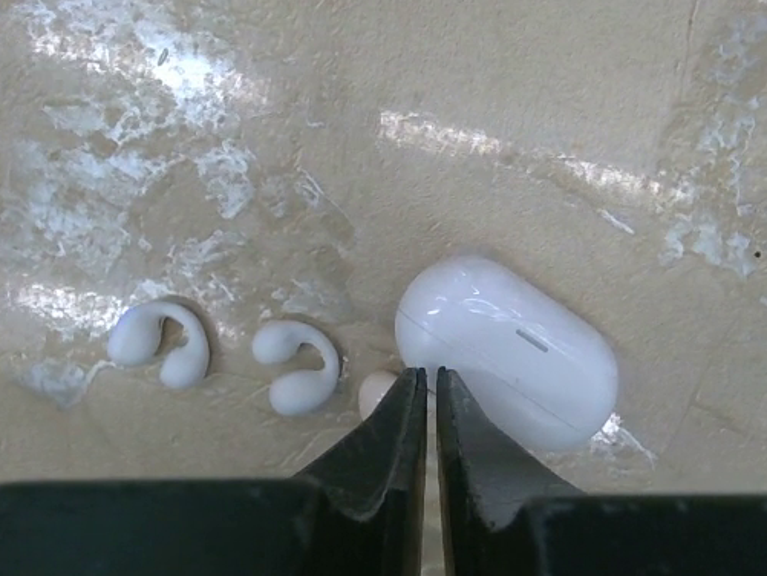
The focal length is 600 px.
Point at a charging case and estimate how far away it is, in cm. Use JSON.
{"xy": [541, 373], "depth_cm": 15.9}
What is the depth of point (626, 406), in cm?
18.8
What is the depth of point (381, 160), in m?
0.173
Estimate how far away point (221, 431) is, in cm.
18.5
